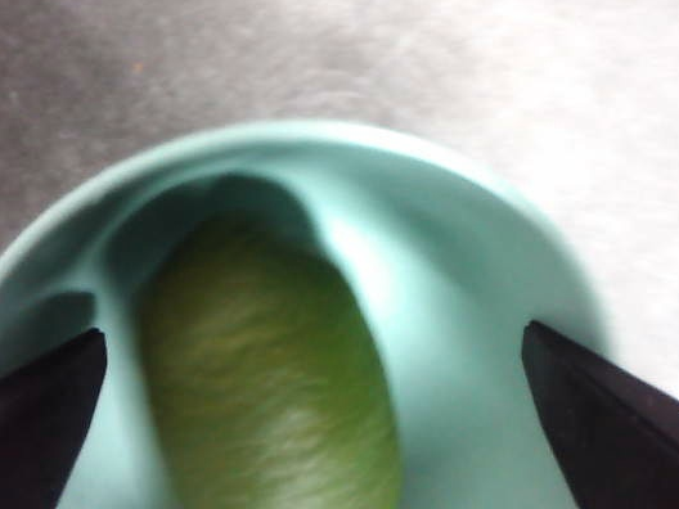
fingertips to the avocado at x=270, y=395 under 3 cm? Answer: Yes.
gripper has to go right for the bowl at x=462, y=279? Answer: Yes.
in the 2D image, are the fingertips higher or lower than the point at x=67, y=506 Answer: Higher.
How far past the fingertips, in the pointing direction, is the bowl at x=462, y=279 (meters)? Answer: 0.026
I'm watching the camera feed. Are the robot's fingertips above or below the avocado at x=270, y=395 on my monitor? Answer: Above.
